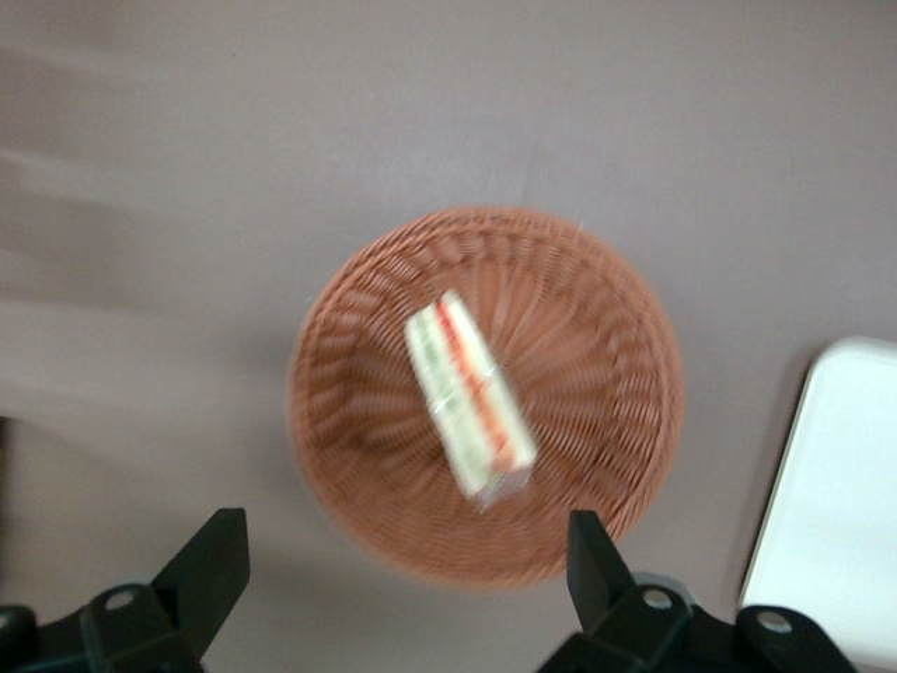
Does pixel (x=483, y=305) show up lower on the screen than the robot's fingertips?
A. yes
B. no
B. no
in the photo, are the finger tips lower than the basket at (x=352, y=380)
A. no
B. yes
B. yes
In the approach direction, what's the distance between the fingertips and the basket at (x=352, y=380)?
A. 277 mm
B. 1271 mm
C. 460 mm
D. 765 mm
A. 277 mm
